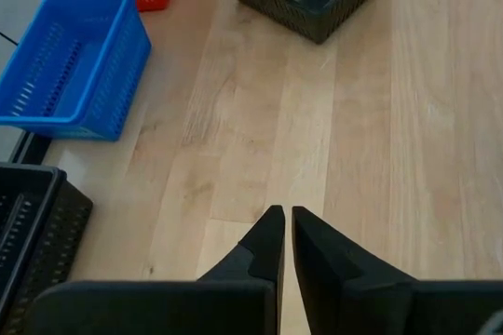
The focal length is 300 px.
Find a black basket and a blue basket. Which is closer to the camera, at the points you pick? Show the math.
Black basket: at (25, 210), depth ~ 29.0 cm
Blue basket: at (62, 96), depth ~ 34.3 cm
Comparison: 29.0 < 34.3
Closer: black basket
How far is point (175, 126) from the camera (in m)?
0.299
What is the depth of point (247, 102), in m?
0.288
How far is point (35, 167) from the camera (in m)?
0.240
